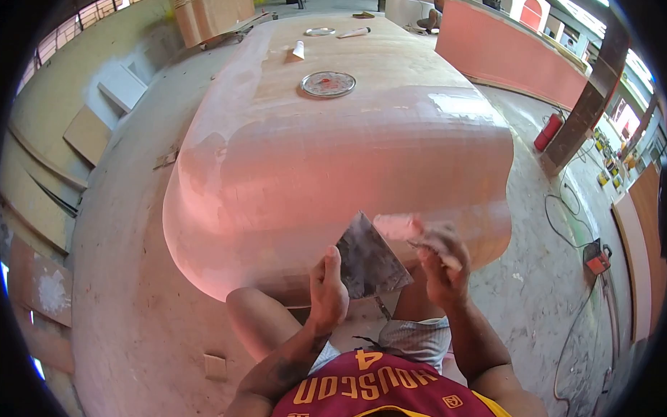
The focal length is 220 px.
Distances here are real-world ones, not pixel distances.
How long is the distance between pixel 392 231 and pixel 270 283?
0.38 m

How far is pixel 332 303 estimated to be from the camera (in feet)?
0.99

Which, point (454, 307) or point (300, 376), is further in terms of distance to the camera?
point (300, 376)

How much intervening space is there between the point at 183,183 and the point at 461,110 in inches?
30.29

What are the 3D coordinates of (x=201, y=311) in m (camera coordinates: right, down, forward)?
(-0.585, 0.454, 0.775)

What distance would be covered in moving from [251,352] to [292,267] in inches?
9.01

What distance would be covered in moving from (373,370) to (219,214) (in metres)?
0.48

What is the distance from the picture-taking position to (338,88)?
530mm

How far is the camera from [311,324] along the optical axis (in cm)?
30.4

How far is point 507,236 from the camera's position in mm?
548

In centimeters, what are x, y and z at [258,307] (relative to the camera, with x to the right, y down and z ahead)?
(-15.7, 20.5, 41.0)

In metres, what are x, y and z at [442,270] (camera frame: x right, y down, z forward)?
(0.140, 0.081, 0.252)

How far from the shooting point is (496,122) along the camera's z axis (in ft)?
1.60

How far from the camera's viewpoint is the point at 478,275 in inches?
33.27

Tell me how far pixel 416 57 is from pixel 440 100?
0.33 meters

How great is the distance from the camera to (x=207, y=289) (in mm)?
517

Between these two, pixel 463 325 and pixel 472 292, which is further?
pixel 472 292

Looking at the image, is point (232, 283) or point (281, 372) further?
point (232, 283)

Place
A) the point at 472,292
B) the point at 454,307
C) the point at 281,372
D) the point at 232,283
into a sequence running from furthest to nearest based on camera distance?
1. the point at 472,292
2. the point at 232,283
3. the point at 281,372
4. the point at 454,307

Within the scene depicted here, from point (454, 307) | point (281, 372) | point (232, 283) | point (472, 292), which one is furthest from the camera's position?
point (472, 292)

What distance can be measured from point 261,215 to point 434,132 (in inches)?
17.95

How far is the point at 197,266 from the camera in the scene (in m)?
0.51

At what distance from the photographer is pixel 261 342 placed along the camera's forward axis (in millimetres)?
378
